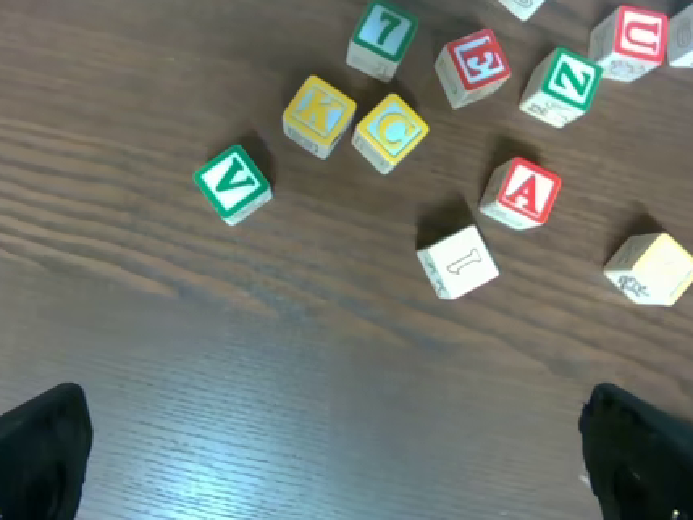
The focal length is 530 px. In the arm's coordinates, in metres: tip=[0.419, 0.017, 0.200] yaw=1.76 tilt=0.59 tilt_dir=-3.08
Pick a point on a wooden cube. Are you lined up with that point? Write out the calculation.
Wooden cube: at (653, 268)
Spot straight below the gripper: (298, 337)
Offset right in the picture ~ 0.192 m
Offset up in the picture ~ 0.039 m
Picture right, in the arm's axes = (cos(yaw), sin(yaw)) = (cos(1.76), sin(1.76)) = (-0.188, 0.982)
Picture up, in the arm's axes = (-sin(yaw), cos(yaw)) = (-0.982, -0.188)
Move = offset right * picture right + offset up * picture up = 0.192 * (-0.188, 0.982) + 0.039 * (-0.982, -0.188) = (-0.074, 0.181) m
New position = tip + move = (0.419, 0.017) + (-0.074, 0.181) = (0.345, 0.198) m
Distance to move = sqrt((-0.074)**2 + 0.181**2) = 0.196 m
Lined up (within 0.02 m)? 0.196 >= 0.02, so no
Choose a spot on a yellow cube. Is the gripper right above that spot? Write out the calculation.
Yellow cube: at (390, 133)
Spot straight below the gripper: (298, 337)
Offset right in the picture ~ 0.047 m
Offset up in the picture ~ 0.110 m
Picture right, in the arm's axes = (cos(yaw), sin(yaw)) = (cos(1.76), sin(1.76)) = (-0.188, 0.982)
Picture up, in the arm's axes = (-sin(yaw), cos(yaw)) = (-0.982, -0.188)
Move = offset right * picture right + offset up * picture up = 0.047 * (-0.188, 0.982) + 0.110 * (-0.982, -0.188) = (-0.117, 0.025) m
New position = tip + move = (0.419, 0.017) + (-0.117, 0.025) = (0.302, 0.042) m
Distance to move = sqrt((-0.117)**2 + 0.025**2) = 0.120 m
Lined up (within 0.02 m)? 0.120 >= 0.02, so no
